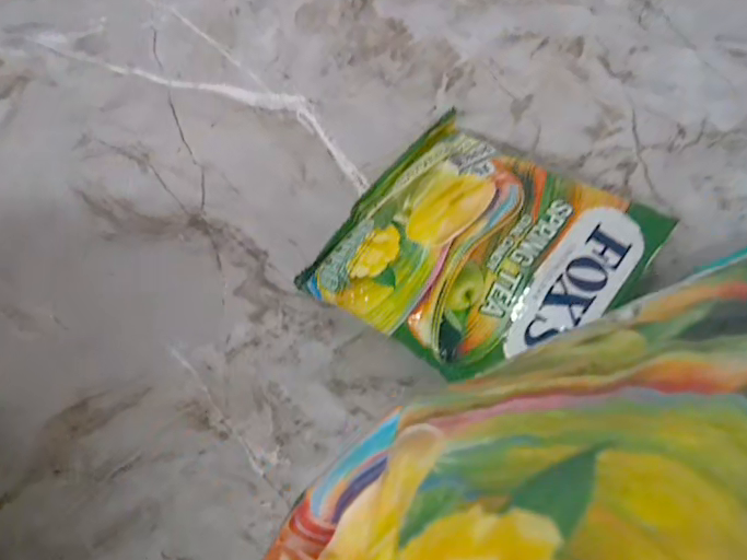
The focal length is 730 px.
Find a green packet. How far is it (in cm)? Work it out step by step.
Location: (475, 256)
Opposite edges: (424, 358), (542, 165)
Apparent size = √((542 − 424)² + (358 − 165)²) = 226 px
Actual size ≈ 11.4 cm
Distance from the camera = focal length × actual size / apparent size = 730 × 11.4 / 226 = 36.8 cm
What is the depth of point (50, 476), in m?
0.364
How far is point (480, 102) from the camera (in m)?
0.456
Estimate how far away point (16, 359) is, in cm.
39.8
